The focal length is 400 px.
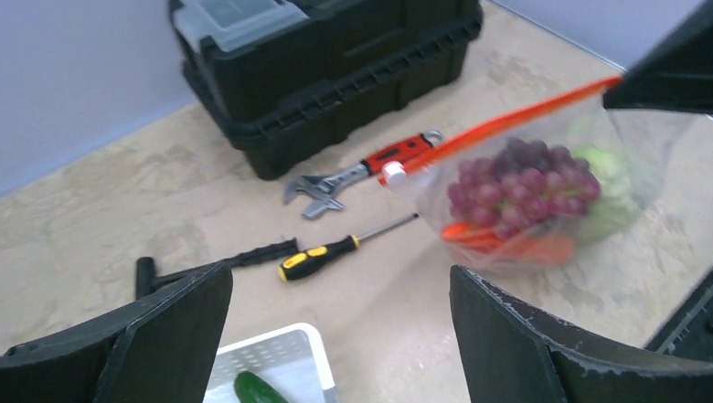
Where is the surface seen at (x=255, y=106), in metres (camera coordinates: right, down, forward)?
(-0.117, -0.110, 0.459)

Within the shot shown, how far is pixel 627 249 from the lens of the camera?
489mm

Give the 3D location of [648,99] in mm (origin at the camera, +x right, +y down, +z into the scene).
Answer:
(192, -67, 257)

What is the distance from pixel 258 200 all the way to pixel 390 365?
0.934ft

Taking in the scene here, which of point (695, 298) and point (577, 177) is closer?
point (577, 177)

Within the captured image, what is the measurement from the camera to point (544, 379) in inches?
2.85

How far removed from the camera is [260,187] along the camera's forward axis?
0.57 metres

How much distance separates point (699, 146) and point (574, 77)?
211 millimetres

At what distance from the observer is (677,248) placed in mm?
487

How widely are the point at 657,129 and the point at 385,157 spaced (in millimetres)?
421

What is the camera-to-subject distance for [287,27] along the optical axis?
433mm

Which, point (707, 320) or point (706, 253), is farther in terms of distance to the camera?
point (706, 253)

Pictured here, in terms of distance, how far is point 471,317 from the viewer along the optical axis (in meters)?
0.12

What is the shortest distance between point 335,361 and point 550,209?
0.27m

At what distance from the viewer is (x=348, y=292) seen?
0.47 metres

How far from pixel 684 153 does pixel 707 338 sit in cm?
28.4

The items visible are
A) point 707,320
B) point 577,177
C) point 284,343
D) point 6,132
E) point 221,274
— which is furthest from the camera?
point 6,132

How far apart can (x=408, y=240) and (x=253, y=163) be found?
9.16 inches

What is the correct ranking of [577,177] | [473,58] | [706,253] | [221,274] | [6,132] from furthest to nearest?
[473,58] → [6,132] → [706,253] → [577,177] → [221,274]

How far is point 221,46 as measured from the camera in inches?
16.50

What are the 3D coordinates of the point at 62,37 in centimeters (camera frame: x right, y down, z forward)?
(-39.3, -21.8, 52.6)

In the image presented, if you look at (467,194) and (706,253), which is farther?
(706,253)

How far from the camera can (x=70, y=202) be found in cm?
57.3
